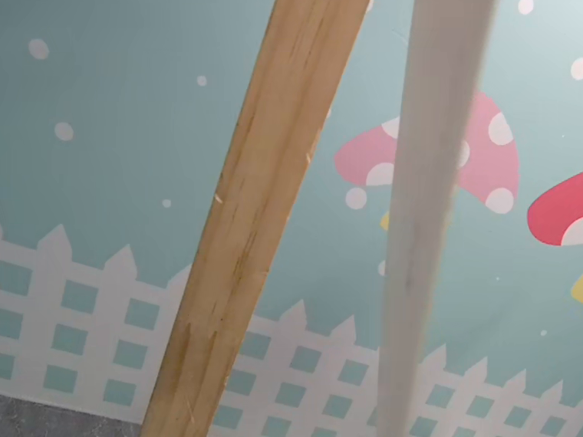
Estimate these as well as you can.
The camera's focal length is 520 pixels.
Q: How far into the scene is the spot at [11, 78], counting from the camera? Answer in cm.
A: 48.4 cm
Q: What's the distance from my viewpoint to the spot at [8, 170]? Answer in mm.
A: 510 mm
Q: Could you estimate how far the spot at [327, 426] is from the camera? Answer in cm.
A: 62.0 cm
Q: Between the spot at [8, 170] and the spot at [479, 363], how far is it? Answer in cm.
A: 52.9 cm
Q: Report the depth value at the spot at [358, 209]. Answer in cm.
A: 52.6 cm
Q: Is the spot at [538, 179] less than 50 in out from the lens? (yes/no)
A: Yes
